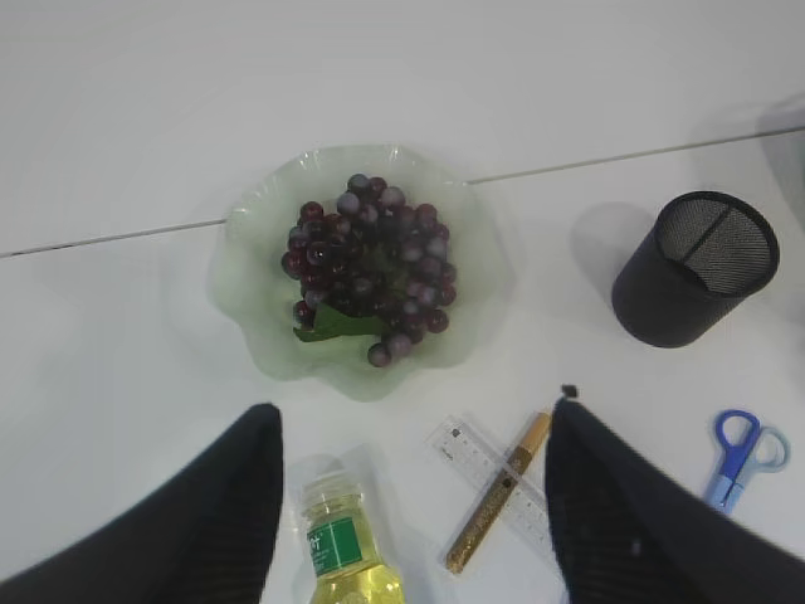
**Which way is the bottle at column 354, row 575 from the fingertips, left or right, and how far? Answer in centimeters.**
3.4 to the left

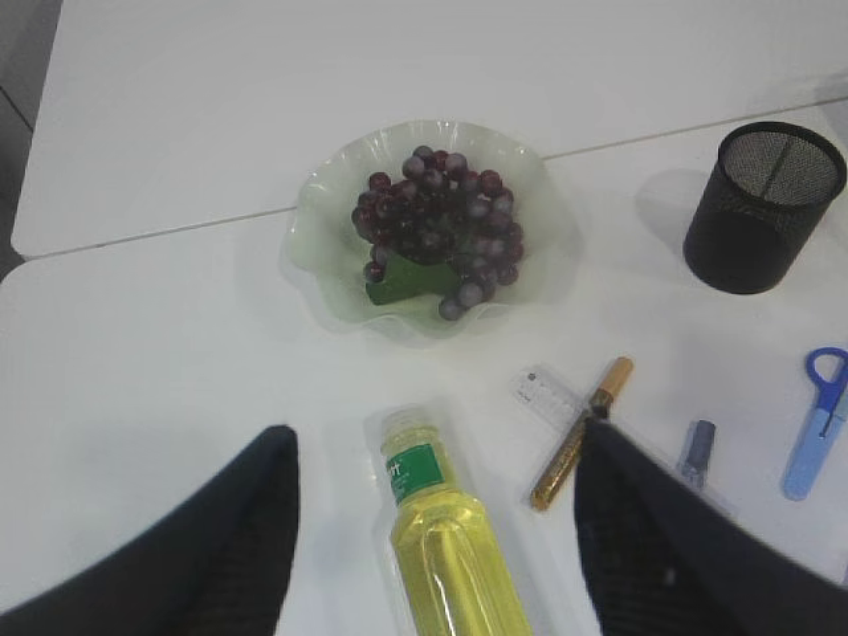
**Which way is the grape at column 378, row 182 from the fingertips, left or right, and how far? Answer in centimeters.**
4.4 to the left

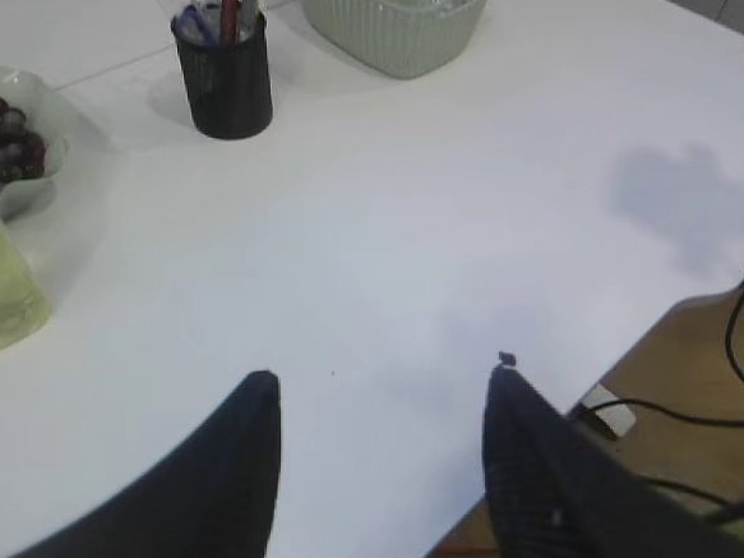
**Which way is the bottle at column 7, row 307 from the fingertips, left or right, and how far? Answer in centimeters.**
25.2 to the left

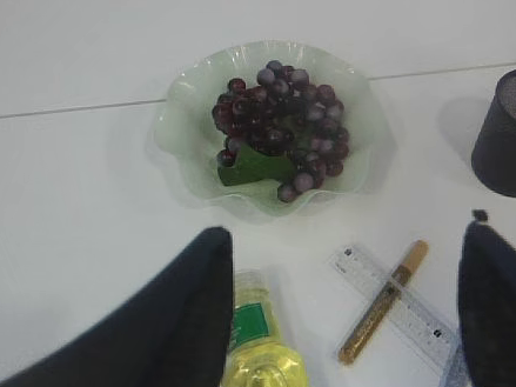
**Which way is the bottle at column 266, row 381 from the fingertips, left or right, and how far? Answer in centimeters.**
5.2 to the left

